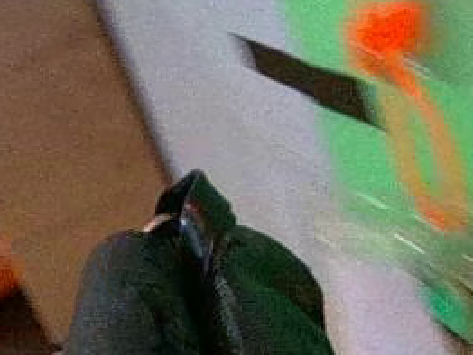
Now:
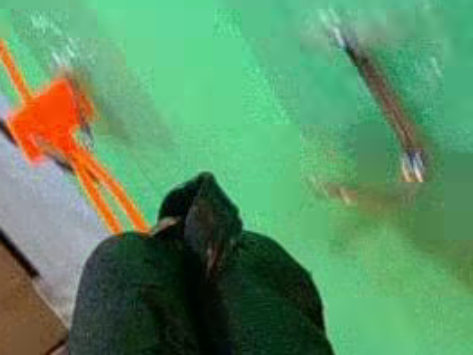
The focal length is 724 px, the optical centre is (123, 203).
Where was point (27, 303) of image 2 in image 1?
hidden
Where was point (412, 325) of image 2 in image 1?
out of view
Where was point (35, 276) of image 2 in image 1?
hidden
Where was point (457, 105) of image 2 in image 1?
out of view
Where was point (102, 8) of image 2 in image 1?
out of view
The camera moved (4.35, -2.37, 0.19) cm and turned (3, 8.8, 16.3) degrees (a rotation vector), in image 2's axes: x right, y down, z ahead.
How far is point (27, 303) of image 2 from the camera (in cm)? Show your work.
Same point in image 1: hidden, so can't triangulate
Depth by eye ~ 65.8 cm
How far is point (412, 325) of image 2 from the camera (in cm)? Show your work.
Same point in image 1: out of view, so can't triangulate
Depth by eye ~ 14.2 cm
